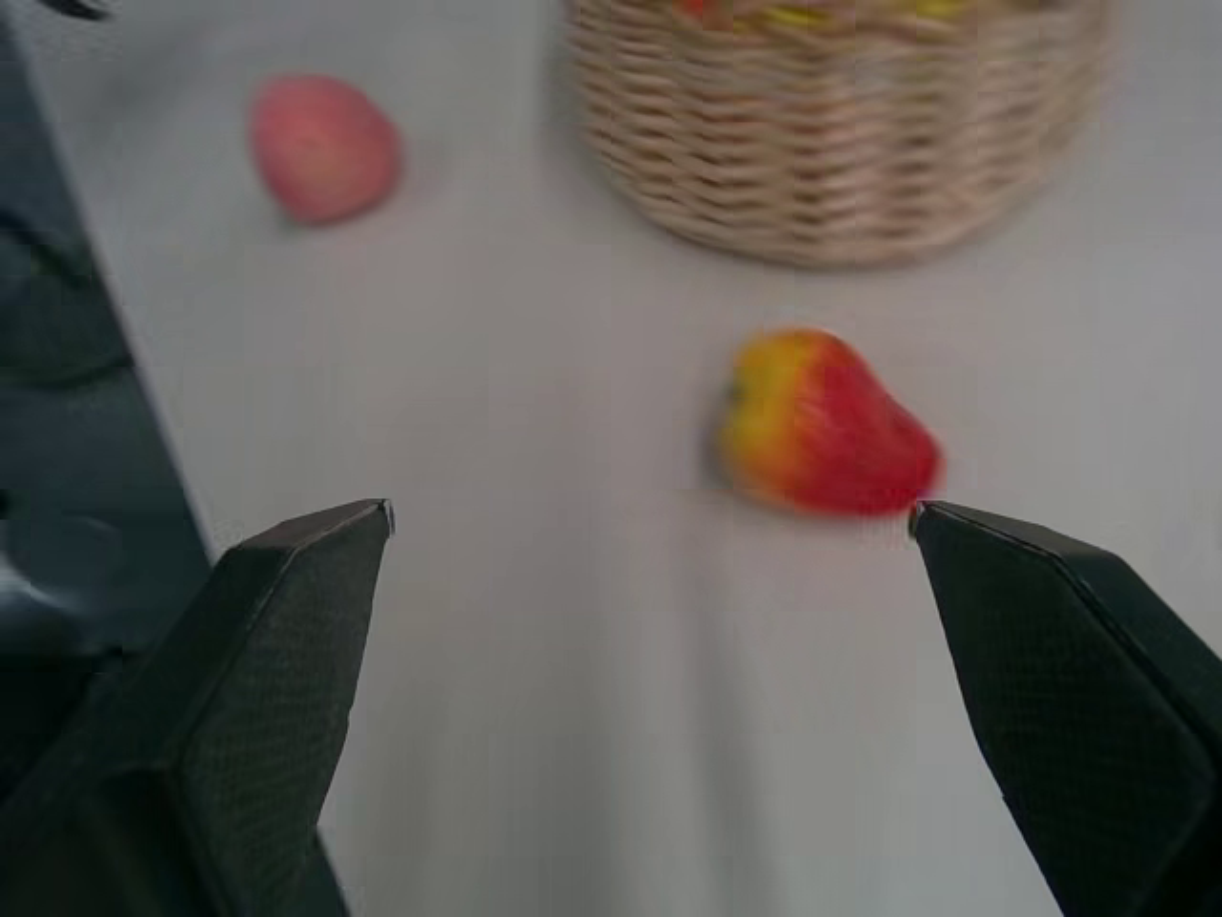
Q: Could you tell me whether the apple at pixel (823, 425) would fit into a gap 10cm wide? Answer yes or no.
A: yes
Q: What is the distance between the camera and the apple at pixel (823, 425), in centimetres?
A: approximately 19.7cm
